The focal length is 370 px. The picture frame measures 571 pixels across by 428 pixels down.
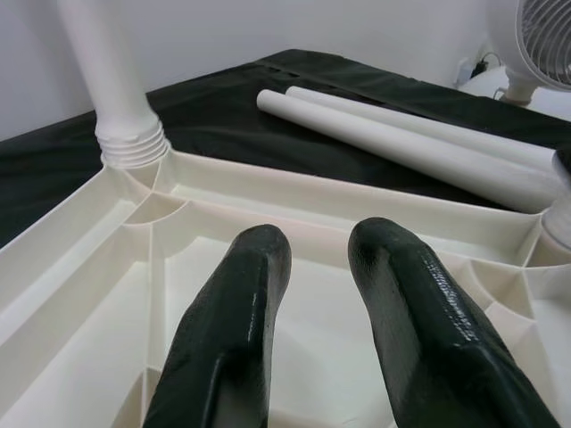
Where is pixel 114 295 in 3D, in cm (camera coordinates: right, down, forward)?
(-11.0, 5.3, 22.5)

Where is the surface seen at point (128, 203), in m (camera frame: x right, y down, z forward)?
(-0.130, -0.007, 0.290)

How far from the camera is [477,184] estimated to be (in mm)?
319

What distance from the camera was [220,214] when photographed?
0.259 metres

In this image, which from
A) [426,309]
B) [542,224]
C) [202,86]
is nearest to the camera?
[426,309]

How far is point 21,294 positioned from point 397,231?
9.34 inches

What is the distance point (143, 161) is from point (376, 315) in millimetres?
236

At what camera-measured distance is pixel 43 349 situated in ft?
0.620

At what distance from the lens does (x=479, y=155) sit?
0.332m

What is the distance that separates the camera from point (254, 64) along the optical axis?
65.0cm

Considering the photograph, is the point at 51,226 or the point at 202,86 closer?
the point at 51,226

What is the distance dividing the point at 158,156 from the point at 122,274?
0.306 ft

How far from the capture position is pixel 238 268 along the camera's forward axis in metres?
0.069

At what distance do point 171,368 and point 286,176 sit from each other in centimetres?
22.6

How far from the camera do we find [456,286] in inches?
2.60

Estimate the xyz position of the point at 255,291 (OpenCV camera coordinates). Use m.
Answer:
(-0.006, 0.014, 0.065)

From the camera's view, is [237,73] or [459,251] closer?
[459,251]

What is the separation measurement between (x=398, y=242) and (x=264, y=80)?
0.578 meters

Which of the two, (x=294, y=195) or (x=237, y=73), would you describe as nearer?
(x=294, y=195)

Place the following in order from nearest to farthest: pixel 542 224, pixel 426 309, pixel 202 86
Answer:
pixel 426 309 < pixel 542 224 < pixel 202 86

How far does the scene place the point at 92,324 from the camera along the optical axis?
0.207 metres

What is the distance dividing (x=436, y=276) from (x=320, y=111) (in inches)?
15.41

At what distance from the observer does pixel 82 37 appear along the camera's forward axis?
0.237 meters
